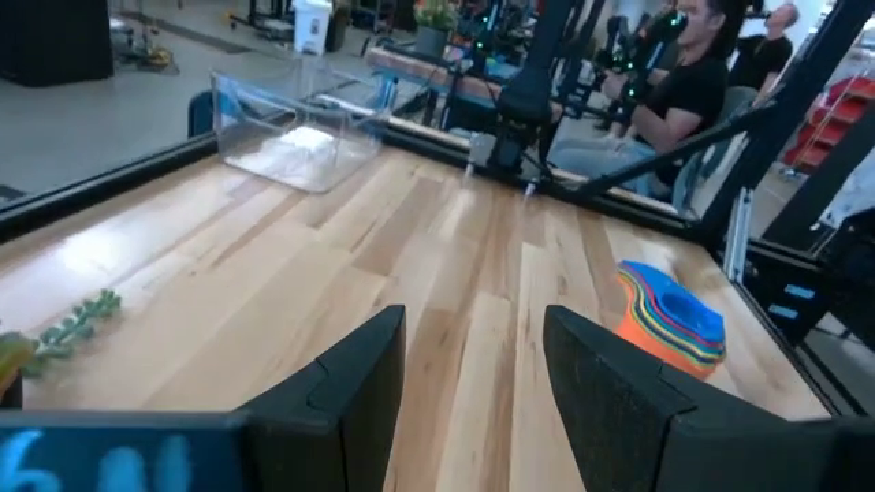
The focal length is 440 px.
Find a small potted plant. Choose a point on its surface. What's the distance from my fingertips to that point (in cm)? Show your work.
Where the fingertips would meet: pixel (481, 327), depth ≈ 11.0 cm
Small potted plant: pixel (429, 38), depth ≈ 170.3 cm
Ahead = object depth − fingertip depth = 170.3 − 11.0 = 159.3 cm
Right of the fingertips ≈ -5.2 cm
Down from the fingertips ≈ -83.3 cm
Straight-line distance = √(ahead² + right² + down²) = √(159.3² + (-5.2)² + (-83.3)²) = 179.8 cm
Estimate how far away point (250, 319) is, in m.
0.338
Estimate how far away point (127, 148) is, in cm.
224.0
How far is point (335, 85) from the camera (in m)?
0.620
